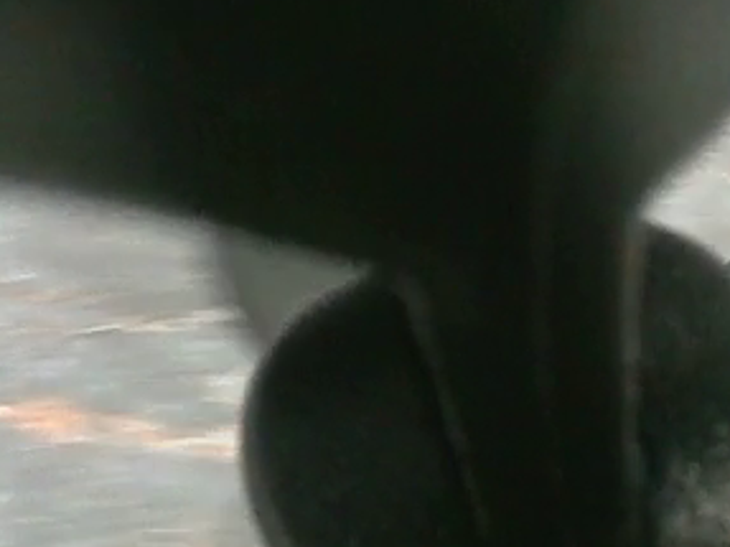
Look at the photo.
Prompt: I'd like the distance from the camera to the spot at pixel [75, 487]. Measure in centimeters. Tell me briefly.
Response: 28.4 cm, roughly.

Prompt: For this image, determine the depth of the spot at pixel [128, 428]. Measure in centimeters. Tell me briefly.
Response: 29.1 cm from the camera.

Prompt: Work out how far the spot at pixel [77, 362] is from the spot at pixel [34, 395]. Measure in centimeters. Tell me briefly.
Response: My estimate is 1.3 cm.

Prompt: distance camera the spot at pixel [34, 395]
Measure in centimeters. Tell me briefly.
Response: 29.7 cm from the camera.

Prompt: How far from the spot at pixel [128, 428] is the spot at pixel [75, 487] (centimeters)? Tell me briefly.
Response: Roughly 1.9 cm.

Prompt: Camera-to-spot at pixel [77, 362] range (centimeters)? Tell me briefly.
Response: The depth is 30.1 cm.

